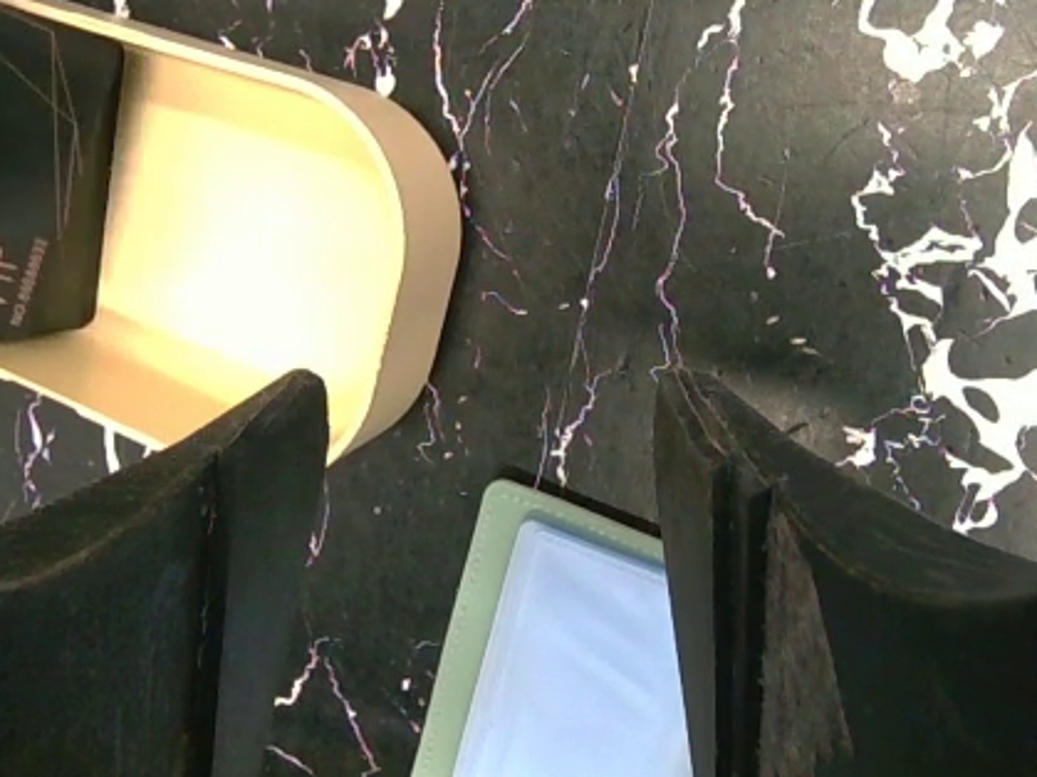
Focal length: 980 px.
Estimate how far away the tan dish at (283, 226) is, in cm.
26.0
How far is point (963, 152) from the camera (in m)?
0.217
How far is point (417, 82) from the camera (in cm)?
26.0
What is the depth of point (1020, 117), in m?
0.212
